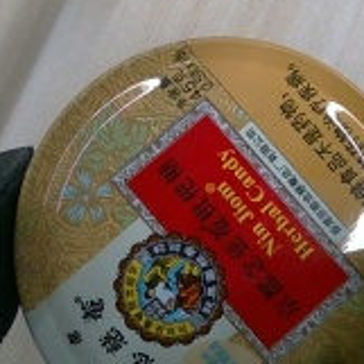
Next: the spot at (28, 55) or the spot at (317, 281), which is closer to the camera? spot at (317, 281)
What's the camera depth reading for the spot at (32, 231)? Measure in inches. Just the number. 3.0
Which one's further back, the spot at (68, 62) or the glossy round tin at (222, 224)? spot at (68, 62)
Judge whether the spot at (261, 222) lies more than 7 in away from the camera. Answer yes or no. no
